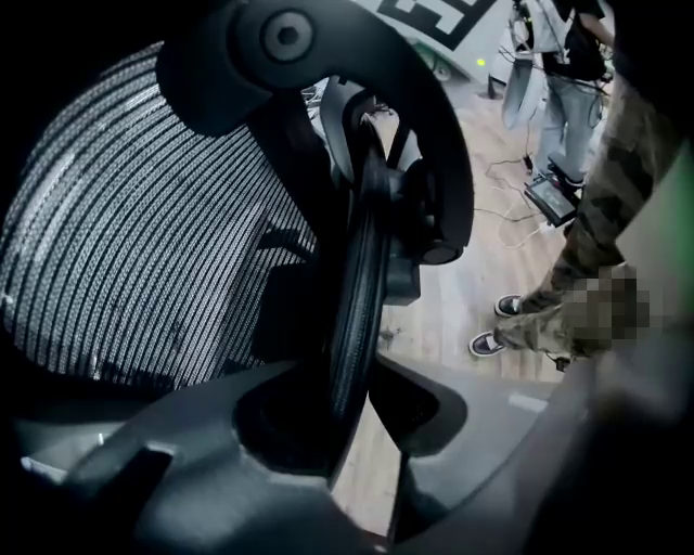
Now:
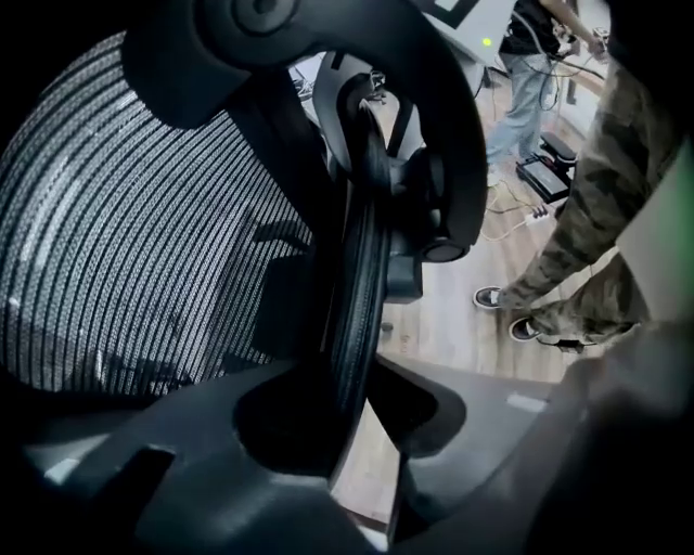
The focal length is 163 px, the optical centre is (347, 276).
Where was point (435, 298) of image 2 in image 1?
[457, 308]
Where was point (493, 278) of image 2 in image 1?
[514, 286]
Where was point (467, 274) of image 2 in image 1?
[490, 283]
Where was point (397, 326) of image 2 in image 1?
[418, 338]
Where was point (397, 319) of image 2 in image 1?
[418, 330]
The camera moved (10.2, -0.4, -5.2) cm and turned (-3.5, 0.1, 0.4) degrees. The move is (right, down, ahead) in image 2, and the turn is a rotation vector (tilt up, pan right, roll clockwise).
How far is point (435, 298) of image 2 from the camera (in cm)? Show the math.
In image 1: (457, 308)
Lens distortion: too large to triangulate
Depth by eye ≈ 82.4 cm
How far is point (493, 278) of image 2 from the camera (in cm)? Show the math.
In image 1: (514, 286)
Lens distortion: too large to triangulate
Depth by eye ≈ 69.3 cm
